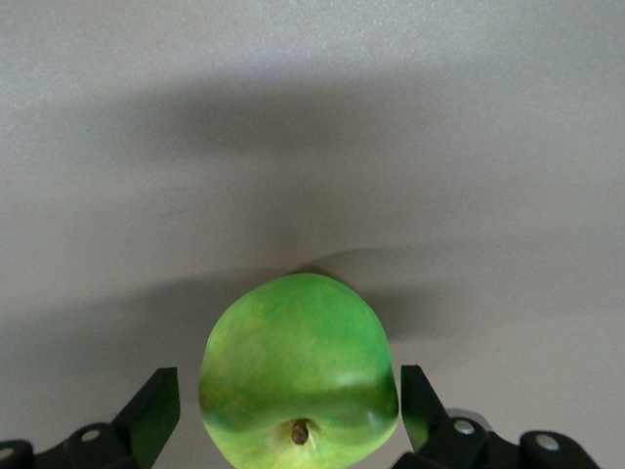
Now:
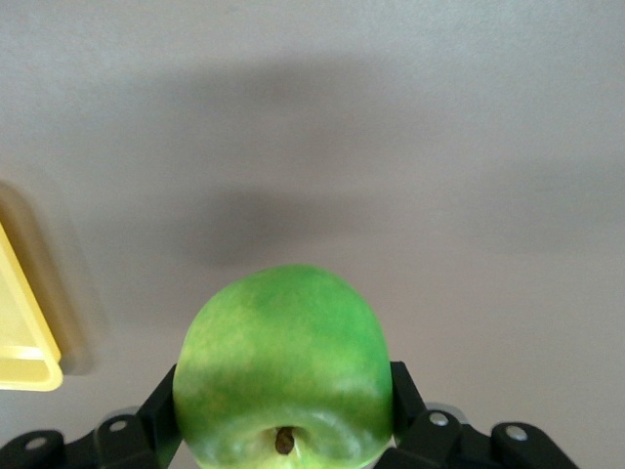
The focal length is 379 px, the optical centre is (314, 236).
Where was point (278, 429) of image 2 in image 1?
moved
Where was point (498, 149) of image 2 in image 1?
[49, 152]
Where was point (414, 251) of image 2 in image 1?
[15, 339]
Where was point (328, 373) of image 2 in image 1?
moved
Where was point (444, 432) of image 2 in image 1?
on the gripper
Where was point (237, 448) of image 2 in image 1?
moved
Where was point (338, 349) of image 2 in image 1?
moved
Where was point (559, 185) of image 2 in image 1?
[184, 204]
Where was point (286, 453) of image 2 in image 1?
moved
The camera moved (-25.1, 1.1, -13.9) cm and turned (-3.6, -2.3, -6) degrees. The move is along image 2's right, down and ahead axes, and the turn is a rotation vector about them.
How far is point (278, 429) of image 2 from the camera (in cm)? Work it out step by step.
Same point in image 1: it moved, so can't triangulate
Estimated depth: about 12.4 cm
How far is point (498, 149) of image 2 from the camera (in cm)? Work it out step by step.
Same point in image 1: (49, 152)
Lens distortion: small
With the camera's turn undone = (49, 152) rotated by (3.6, 2.3, 6) degrees = (78, 103)
Parallax in x = 78 - 498 = -420 px
Pixels from centre = 78 - 314 = -236 px
Depth = (focal length * move right - pixels from centre * move ahead) / parallax = (379 * (-25.1) - (-236) * (-13.9)) / (-420) = (-9512.9 - 3280.4) / (-420) = -12793.3 / (-420) = 30.5 cm
